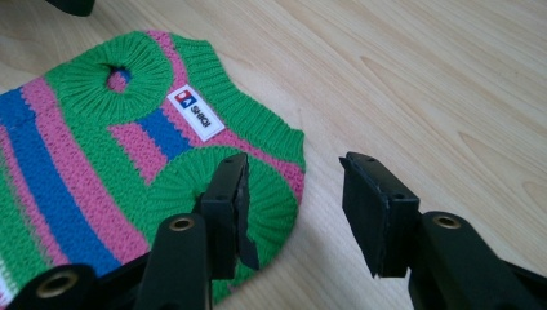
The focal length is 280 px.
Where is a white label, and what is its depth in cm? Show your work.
Location: (194, 110)
Edge pixels: (187, 119), (207, 103)
Apparent size = sqrt((207 - 187)^2 + (119 - 103)^2) = 26 px
Real size ≈ 1.5 cm
Depth = focal length * real size / apparent size = 280 * 1.5 / 26 = 16.2 cm
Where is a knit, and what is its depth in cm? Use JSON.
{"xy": [109, 160], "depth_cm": 14.2}
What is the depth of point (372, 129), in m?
0.16
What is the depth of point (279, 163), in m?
0.14
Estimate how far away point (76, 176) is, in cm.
13.8
